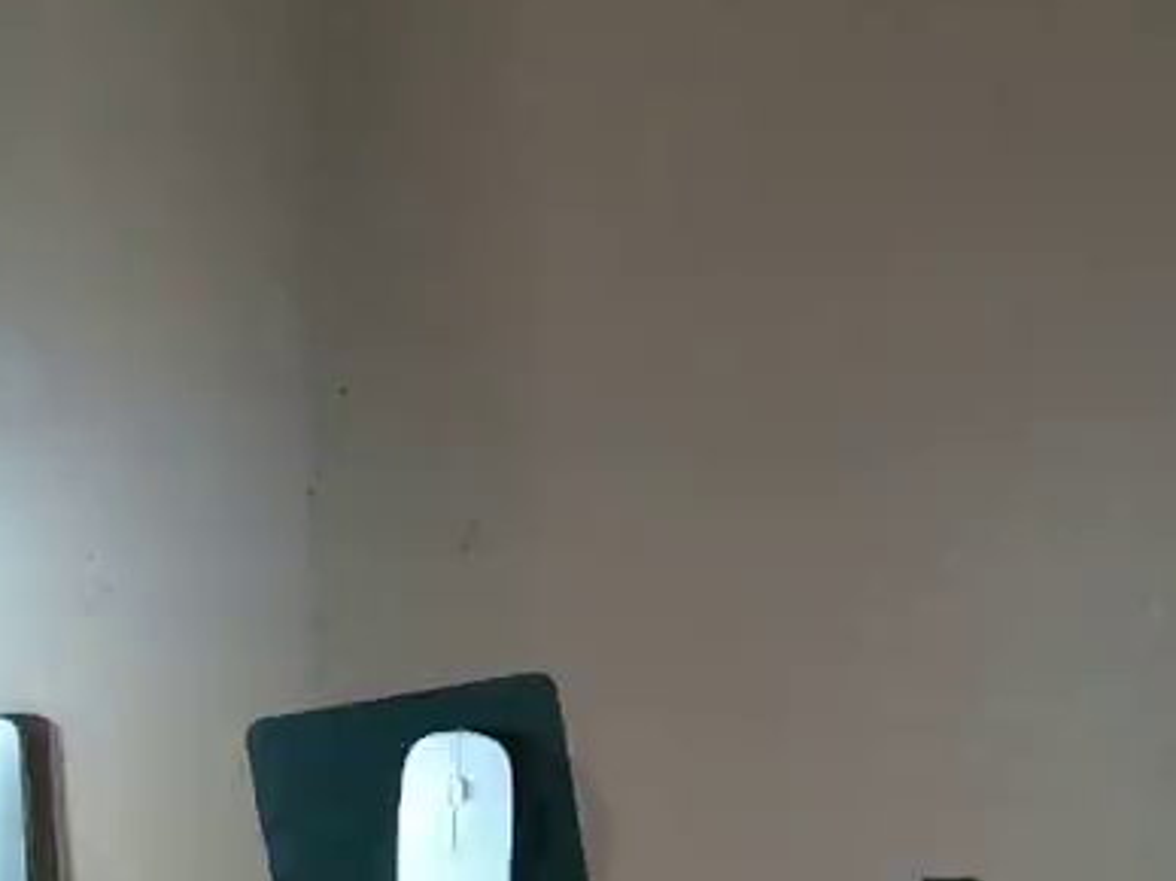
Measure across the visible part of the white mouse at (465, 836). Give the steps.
True span ≈ 5.8 cm
Edges: (398, 834), (513, 839)
Span in the image = sqrt((513 - 398)^2 + (839 - 834)^2) = 115 px
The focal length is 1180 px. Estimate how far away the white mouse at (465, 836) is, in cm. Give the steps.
Distance from the camera = focal length * true span / span in the image = 1180 * 5.8 / 115 = 59.5 cm
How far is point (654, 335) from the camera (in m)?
0.604
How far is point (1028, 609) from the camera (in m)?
0.625
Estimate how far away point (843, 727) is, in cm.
62.5
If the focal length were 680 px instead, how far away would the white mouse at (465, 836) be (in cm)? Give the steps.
Distance from the camera = focal length * true span / span in the image = 680 * 5.8 / 115 = 34.3 cm
